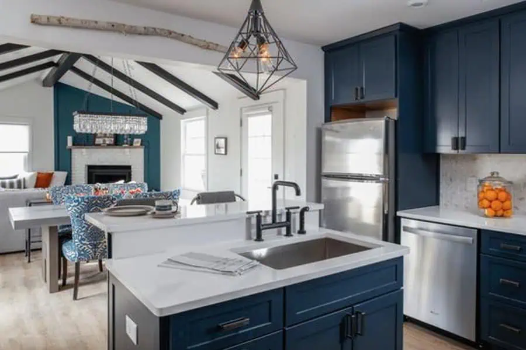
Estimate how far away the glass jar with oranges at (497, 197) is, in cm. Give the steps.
Edges: (495, 171), (495, 217)
Real span ≈ 35.6 cm
Span in pixels = 217 − 171 = 46 px
Focal length ≈ 400 px
Distance = focal length × real span ÷ span in pixels = 400 × 35.6 ÷ 46 = 309.6 cm
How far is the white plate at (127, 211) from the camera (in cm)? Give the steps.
Edges: (102, 211), (152, 210)
Real span ≈ 27.2 cm
Span in pixels = √((152 − 102)² + (211 − 210)²) = 50 px
Distance = focal length × real span ÷ span in pixels = 400 × 27.2 ÷ 50 = 217.6 cm
